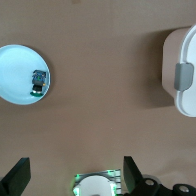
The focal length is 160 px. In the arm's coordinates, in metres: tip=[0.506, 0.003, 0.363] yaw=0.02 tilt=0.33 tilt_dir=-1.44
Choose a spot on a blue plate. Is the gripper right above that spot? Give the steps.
Blue plate: at (9, 77)
Going straight down, the gripper lands at: (79, 72)
Error right in the image ≈ -0.220 m
Error up in the image ≈ -0.008 m
Image right, in the arm's axes = (cos(yaw), sin(yaw)) = (cos(0.02), sin(0.02)) = (1.000, 0.020)
Image up, in the arm's axes = (-sin(yaw), cos(yaw)) = (-0.020, 1.000)
Move = error right × image right + error up × image up = -0.220 × (1.000, 0.020) + (-0.008) × (-0.020, 1.000) = (-0.220, -0.012) m
Target = tip + move = (0.506, 0.003) + (-0.220, -0.012) = (0.286, -0.009) m
Length of the move = √((-0.220)² + (-0.012)²) = 0.220 m
Lined up (within 0.02 m)? 0.220 ≥ 0.02, so no
